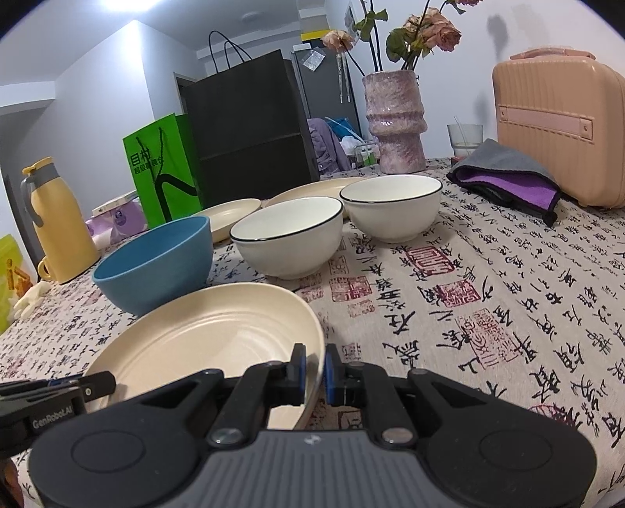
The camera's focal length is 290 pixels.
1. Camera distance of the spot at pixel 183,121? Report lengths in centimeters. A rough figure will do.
I'd estimate 60 cm.
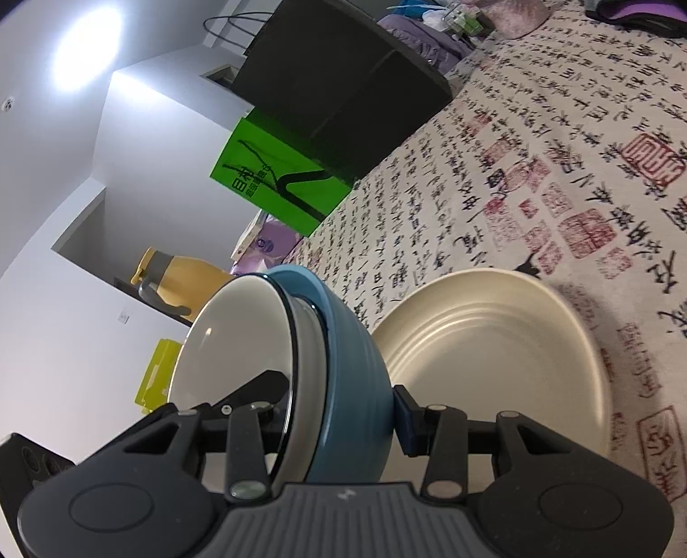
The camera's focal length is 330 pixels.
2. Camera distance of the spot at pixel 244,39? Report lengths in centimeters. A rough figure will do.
I'd estimate 389 cm.
